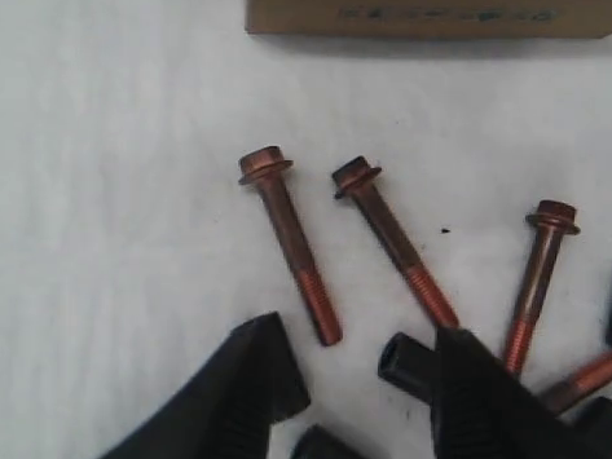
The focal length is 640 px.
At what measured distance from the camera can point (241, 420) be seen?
0.309 ft

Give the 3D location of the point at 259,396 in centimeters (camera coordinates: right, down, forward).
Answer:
(-0.7, 2.7, 10.6)

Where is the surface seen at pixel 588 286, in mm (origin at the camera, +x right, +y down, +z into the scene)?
(99, 20, 220)

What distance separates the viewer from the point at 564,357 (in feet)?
0.705

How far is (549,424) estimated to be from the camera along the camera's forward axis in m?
0.082

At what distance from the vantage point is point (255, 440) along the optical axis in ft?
0.344

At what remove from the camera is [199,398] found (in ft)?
0.298

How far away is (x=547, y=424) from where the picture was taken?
8.2cm

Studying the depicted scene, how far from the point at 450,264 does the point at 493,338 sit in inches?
1.11

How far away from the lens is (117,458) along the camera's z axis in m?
0.077

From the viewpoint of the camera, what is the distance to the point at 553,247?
21.0 cm

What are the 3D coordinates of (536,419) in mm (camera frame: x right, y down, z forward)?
(30, 25, 84)

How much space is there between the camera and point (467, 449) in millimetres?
93

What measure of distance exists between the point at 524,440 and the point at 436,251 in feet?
0.450
